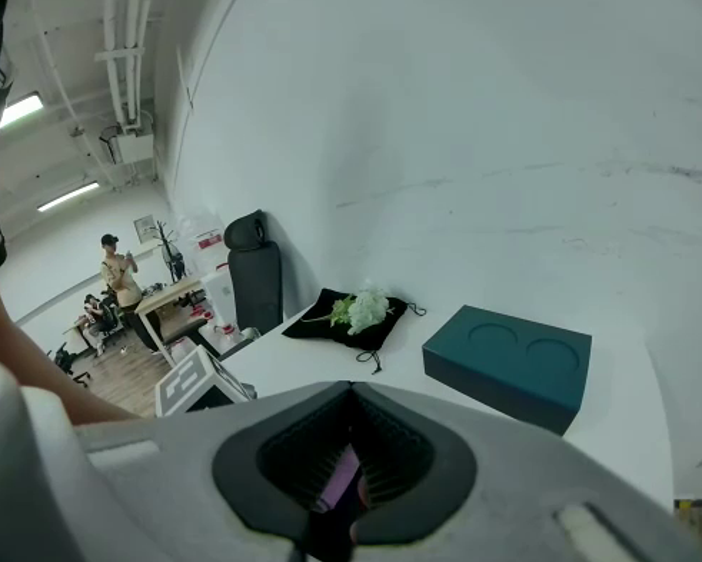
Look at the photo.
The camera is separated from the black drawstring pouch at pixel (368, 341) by 47.0 cm.
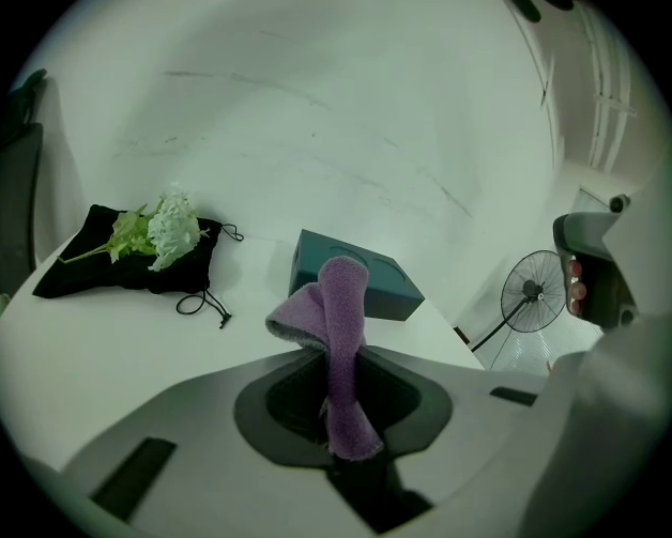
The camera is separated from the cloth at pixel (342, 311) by 9.8 cm.
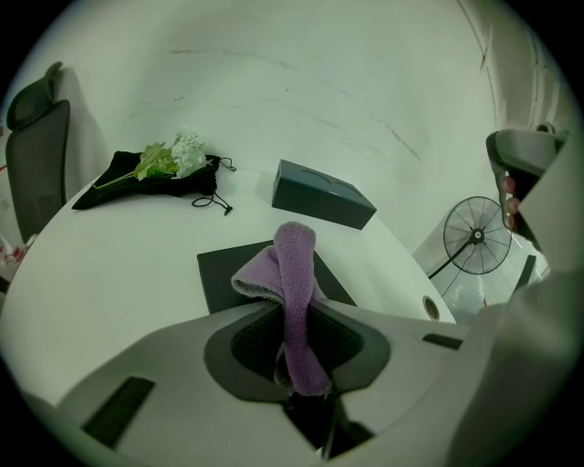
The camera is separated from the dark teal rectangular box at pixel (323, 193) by 26.9 cm.
